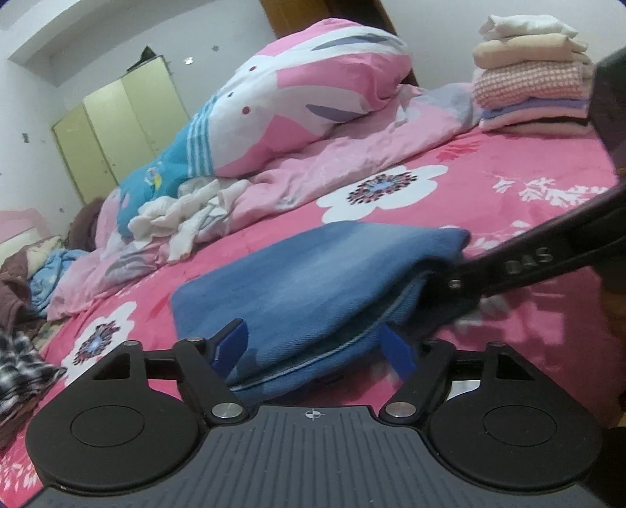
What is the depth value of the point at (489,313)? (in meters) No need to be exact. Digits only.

0.17

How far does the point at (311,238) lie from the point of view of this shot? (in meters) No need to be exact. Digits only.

0.31

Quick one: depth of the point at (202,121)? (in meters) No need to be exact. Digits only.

0.70

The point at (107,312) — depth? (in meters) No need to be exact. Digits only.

0.53

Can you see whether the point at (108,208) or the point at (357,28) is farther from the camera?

point at (108,208)

